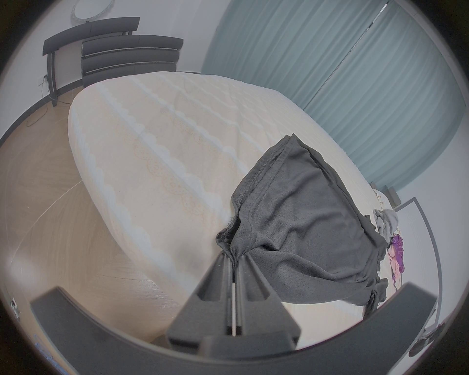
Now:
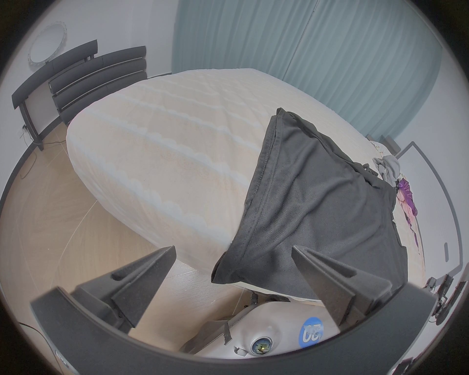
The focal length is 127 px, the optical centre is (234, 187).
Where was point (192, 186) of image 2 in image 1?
[170, 216]
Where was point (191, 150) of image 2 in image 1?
[184, 168]
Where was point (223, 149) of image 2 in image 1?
[222, 176]
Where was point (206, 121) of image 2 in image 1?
[213, 136]
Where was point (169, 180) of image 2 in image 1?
[146, 200]
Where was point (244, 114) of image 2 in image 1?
[257, 138]
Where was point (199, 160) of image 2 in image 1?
[189, 184]
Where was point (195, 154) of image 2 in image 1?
[186, 176]
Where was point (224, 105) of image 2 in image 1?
[239, 122]
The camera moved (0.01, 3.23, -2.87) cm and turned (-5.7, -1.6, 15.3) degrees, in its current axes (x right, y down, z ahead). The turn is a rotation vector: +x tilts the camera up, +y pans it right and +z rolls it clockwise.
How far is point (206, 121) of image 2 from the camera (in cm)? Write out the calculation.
In image 1: (213, 136)
Lens distortion: too large to triangulate
Estimated depth ≈ 21.5 cm
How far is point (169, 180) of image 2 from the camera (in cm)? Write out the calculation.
In image 1: (146, 200)
Lens distortion: too large to triangulate
Estimated depth ≈ 14.0 cm
